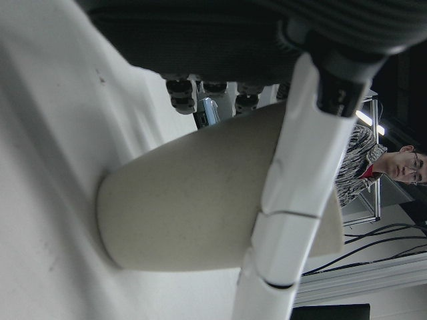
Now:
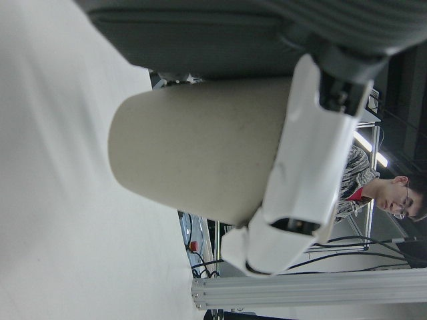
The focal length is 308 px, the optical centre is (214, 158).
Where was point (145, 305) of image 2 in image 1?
out of view
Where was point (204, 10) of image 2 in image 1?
on the gripper
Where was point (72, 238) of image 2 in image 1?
[195, 293]
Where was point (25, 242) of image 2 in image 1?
[180, 313]
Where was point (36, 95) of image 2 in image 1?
hidden
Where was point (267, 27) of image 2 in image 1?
on the gripper
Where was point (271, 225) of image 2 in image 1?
on the gripper
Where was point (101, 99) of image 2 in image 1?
hidden
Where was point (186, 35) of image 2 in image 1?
on the gripper
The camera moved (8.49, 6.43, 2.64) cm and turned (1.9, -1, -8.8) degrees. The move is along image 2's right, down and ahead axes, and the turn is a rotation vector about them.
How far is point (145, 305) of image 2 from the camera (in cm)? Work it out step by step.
Same point in image 1: out of view, so can't triangulate
Depth ~ 39.7 cm
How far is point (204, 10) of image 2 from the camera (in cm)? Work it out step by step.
Same point in image 1: it moves with the camera, so can't triangulate
Depth ~ 7.2 cm
